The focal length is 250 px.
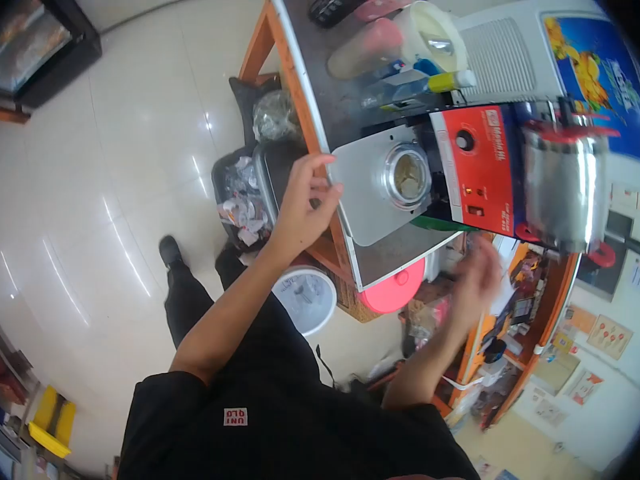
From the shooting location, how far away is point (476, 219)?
0.352 m

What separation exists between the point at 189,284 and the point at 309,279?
0.574 m

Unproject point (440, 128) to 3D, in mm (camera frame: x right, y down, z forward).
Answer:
(193, -177, 328)

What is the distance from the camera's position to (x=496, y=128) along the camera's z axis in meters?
0.242

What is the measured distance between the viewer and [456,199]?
0.376m

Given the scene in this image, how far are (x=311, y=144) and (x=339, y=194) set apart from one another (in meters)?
0.248

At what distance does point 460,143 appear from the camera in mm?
298

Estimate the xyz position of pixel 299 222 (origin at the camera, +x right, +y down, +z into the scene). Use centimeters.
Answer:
(-2.6, -2.3, 31.9)

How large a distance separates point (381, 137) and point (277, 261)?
0.862 feet

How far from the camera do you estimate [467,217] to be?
1.221ft

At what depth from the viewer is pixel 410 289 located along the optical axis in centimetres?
100.6

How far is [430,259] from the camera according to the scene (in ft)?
5.323

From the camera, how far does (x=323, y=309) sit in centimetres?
121.5

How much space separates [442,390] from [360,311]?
1604 millimetres

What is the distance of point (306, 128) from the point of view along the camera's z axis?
0.512 metres

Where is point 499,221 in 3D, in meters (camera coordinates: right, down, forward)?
(0.281, -0.030, 0.308)

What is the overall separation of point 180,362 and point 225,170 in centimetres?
71.0
